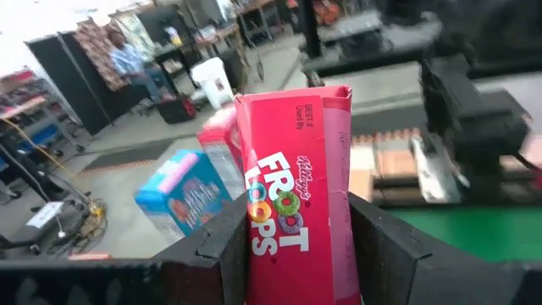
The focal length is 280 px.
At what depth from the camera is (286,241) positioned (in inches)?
3.13

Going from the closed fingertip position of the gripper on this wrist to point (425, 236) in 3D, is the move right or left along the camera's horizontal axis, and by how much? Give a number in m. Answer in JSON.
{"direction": "right", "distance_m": 0.028}

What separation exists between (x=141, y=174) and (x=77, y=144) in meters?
2.211

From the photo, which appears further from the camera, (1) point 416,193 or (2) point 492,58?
(2) point 492,58

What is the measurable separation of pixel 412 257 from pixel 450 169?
502 mm

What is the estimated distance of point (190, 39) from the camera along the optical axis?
3.693m

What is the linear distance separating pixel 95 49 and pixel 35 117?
1438 millimetres

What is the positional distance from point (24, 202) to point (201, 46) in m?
2.874

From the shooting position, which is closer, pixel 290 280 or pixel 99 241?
pixel 290 280

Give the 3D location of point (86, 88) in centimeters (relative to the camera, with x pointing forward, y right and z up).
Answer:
(442.2, -303.8, 108.4)

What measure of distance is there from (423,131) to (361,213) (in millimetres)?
559

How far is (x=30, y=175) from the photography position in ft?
7.901

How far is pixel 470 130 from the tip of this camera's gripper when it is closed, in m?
0.363

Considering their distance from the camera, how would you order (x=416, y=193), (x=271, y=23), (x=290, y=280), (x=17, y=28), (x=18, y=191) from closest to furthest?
(x=290, y=280)
(x=416, y=193)
(x=18, y=191)
(x=17, y=28)
(x=271, y=23)

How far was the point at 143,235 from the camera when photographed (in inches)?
79.74

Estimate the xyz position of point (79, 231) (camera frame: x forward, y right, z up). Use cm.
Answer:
(238.4, -170.6, -67.2)

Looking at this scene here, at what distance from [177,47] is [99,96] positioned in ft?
6.475

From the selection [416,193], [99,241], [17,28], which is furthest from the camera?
[17,28]

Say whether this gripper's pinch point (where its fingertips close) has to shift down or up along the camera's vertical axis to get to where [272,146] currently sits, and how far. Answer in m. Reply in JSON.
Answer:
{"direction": "up", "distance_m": 0.022}

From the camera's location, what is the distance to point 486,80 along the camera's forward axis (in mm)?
690

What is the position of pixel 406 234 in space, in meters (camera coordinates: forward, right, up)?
(0.070, 0.034, -0.020)

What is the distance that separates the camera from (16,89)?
4048 millimetres

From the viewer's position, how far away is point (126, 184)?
2.836 m

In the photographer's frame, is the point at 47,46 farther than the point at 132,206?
Yes

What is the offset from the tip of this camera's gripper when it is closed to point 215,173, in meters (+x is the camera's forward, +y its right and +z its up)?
(0.190, -0.073, -0.001)

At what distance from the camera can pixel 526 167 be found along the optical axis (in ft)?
1.392

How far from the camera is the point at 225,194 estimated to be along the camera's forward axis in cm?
31.2
